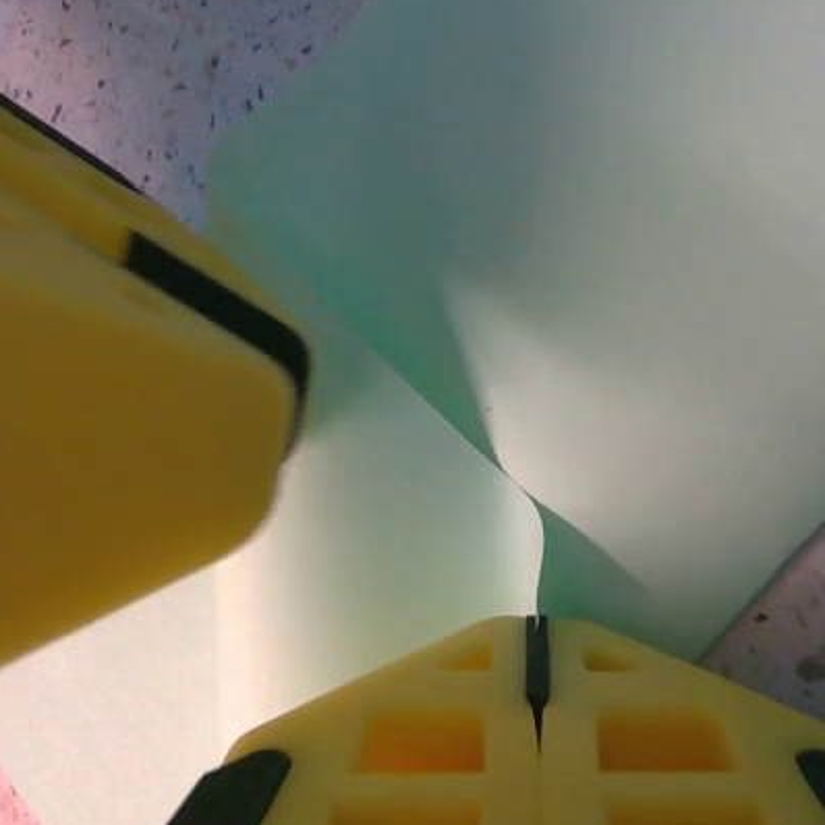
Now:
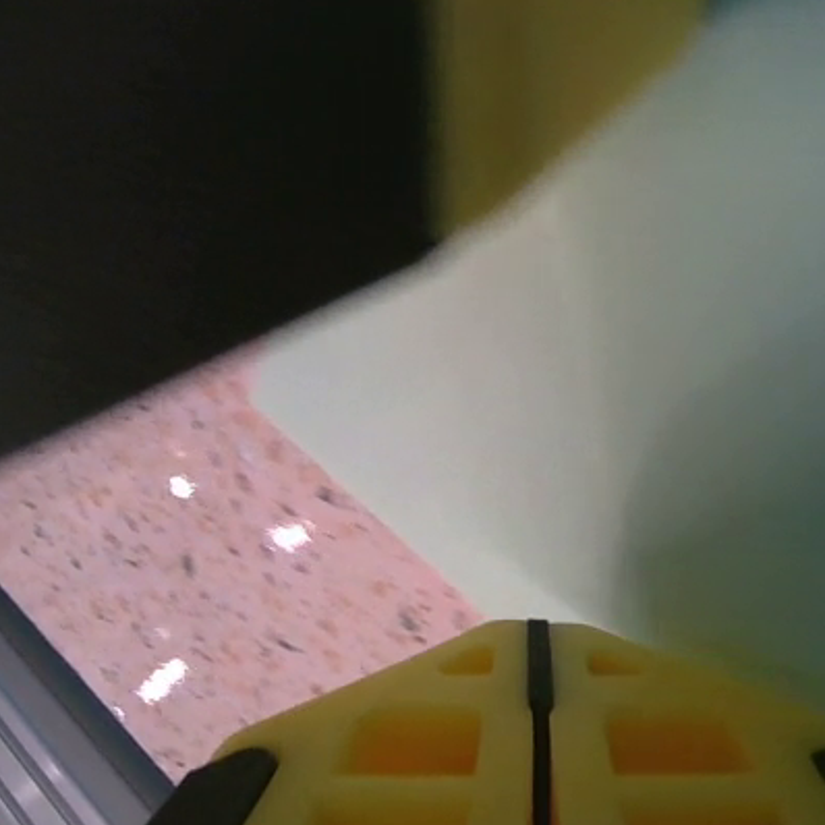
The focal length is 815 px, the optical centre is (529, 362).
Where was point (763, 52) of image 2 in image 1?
[443, 485]
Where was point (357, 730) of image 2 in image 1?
on the gripper
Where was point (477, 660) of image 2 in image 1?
on the gripper
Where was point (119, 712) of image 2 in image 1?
out of view
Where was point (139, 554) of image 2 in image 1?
out of view
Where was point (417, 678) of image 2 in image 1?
on the gripper
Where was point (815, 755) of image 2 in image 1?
on the gripper
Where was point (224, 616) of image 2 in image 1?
out of view
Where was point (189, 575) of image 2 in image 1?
out of view
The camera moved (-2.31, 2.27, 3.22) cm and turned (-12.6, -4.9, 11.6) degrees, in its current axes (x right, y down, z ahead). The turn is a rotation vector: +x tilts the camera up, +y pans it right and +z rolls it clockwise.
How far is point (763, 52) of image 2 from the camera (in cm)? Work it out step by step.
Match in image 1: (443, 485)
Lens distortion: small
With the camera's turn undone = (443, 485) rotated by (12.6, 4.9, -11.6) degrees = (521, 313)
Parallax in y = 313 − 52 = 261 px
Pixels from centre = 313 − 362 = -49 px
Depth = (focal length × move down − pixels from centre × move ahead) / parallax = (815 × 2.27 − (-49) × 3.22) / 261 = (1850.05 − (-157.78)) / 261 = 2007.83 / 261 = 7.7 cm
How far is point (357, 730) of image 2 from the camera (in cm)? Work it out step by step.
Match in image 1: it moves with the camera, so can't triangulate
Depth ≈ 6.8 cm
